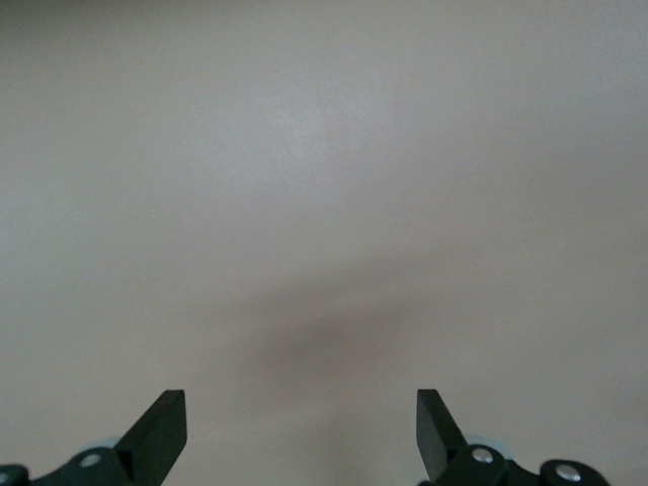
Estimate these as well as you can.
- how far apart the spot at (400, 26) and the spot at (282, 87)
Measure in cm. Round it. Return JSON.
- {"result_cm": 18}
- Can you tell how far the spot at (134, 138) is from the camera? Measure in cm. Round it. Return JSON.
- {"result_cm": 55}
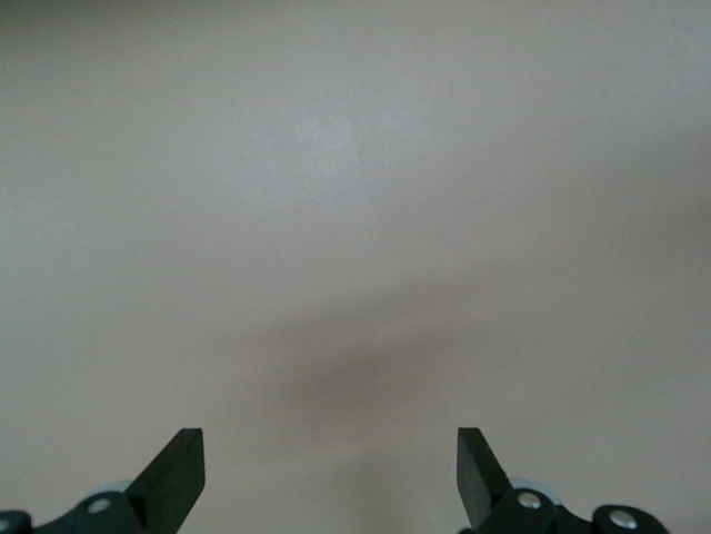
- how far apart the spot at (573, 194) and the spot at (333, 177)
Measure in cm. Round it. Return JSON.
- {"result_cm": 32}
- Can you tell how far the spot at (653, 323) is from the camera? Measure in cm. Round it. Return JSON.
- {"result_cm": 59}
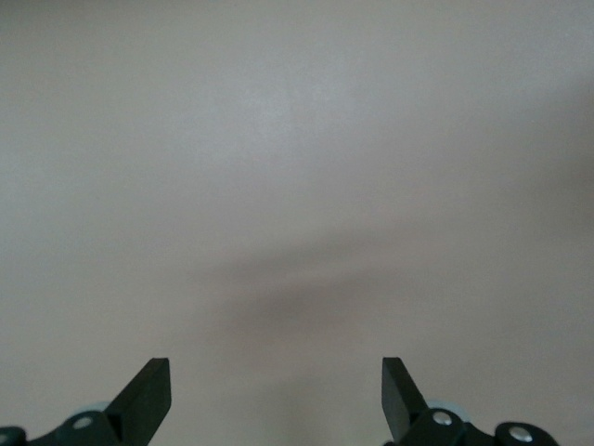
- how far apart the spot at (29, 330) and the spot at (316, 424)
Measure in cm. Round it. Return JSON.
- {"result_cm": 50}
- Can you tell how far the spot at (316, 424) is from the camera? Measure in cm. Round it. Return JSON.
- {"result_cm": 61}
